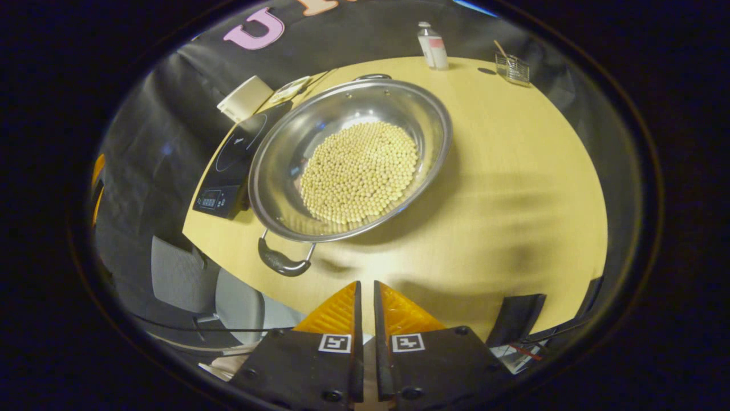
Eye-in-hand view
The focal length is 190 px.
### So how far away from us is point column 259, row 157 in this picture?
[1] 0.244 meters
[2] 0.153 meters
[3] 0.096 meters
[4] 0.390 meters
[1]

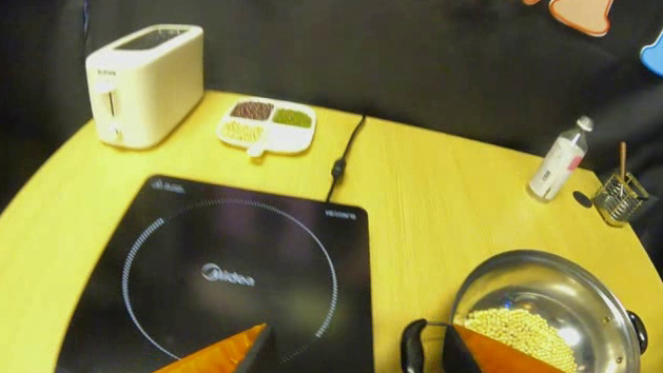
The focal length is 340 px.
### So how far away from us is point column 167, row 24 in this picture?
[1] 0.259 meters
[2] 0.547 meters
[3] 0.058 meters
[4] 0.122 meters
[2]

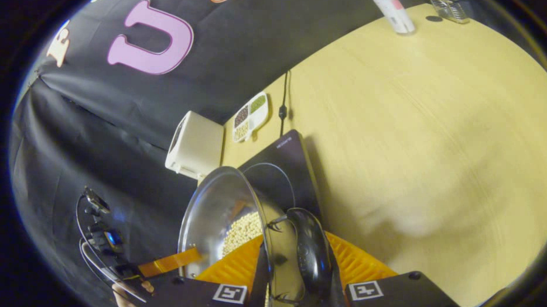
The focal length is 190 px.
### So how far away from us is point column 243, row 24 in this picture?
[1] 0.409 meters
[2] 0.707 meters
[1]

